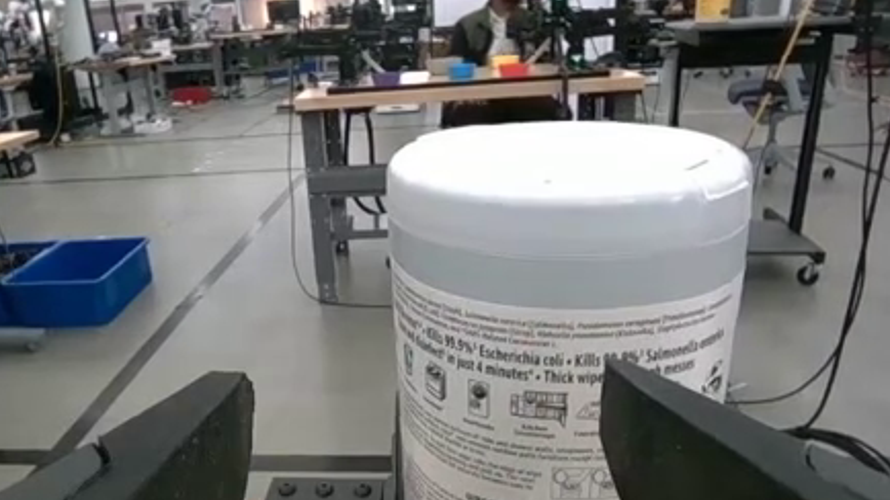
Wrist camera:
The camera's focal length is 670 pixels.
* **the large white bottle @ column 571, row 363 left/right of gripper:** right
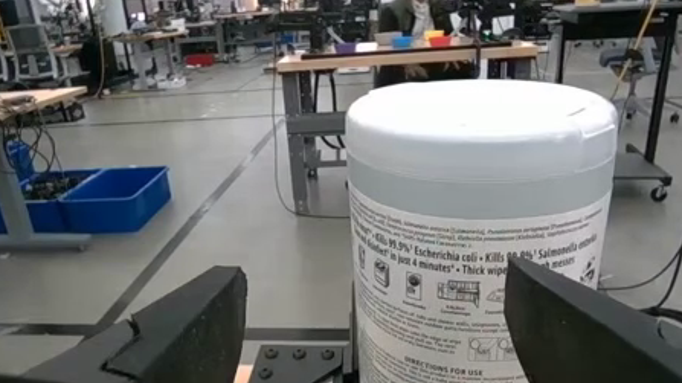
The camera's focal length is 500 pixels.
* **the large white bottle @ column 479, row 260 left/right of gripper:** right
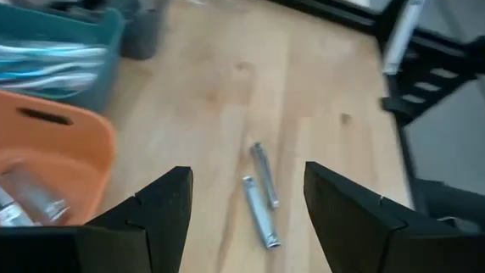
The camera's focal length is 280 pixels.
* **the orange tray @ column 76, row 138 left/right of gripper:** left
